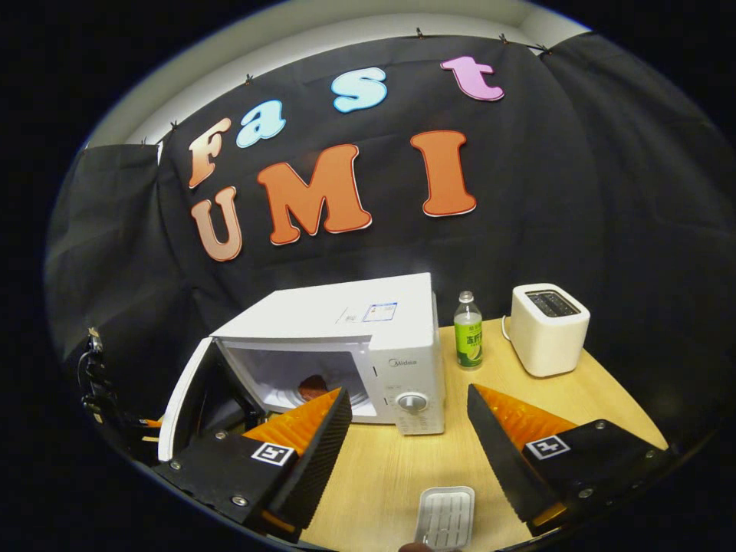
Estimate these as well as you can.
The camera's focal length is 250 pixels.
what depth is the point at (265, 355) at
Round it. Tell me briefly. From the viewpoint of this photo, the point at (265, 355) is 21 inches away.
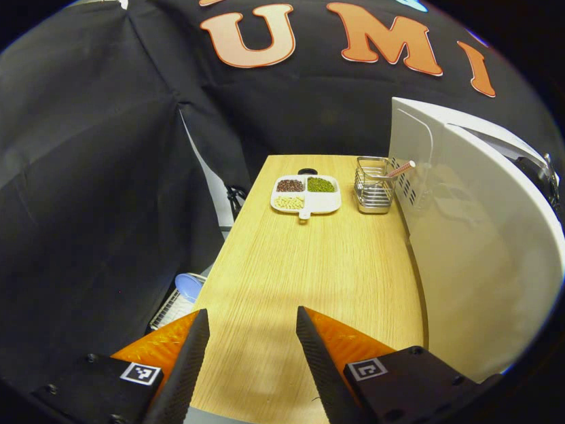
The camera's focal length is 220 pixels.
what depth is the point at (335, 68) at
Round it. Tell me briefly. From the viewpoint of this photo, the point at (335, 68) is 21 inches away.
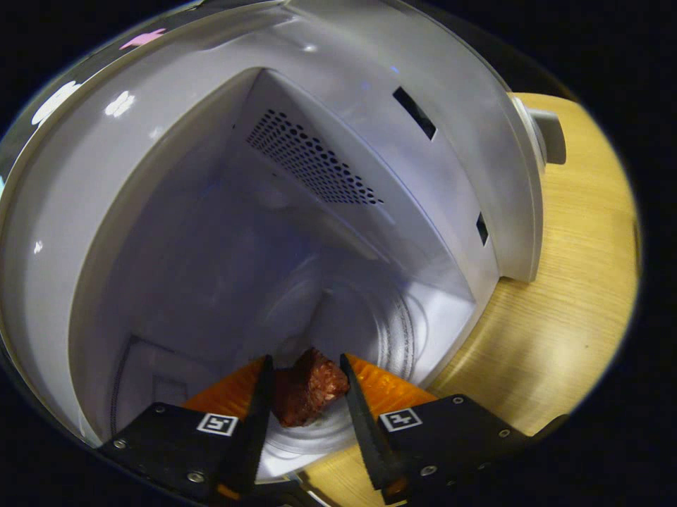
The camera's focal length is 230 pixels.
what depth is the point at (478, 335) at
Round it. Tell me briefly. From the viewpoint of this photo, the point at (478, 335) is 6 inches away.
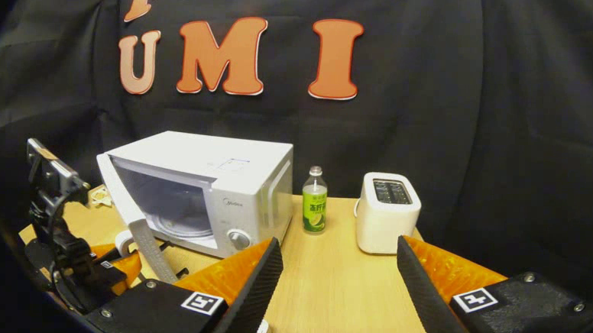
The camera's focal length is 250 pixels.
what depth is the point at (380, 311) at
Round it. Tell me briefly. From the viewpoint of this photo, the point at (380, 311) is 14 inches away.
